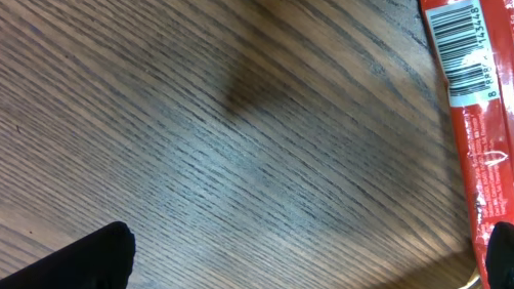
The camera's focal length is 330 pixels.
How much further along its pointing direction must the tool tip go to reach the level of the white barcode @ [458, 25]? 36 millimeters in the pointing direction.
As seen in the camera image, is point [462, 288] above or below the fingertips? In the camera image, point [462, 288] is below the fingertips.
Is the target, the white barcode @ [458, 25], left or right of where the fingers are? The answer is right.
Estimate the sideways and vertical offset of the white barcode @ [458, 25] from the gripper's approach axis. Shift 49 millimeters to the right and 55 millimeters up.
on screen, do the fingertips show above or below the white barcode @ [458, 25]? The fingertips appear below the white barcode @ [458, 25] in the picture.
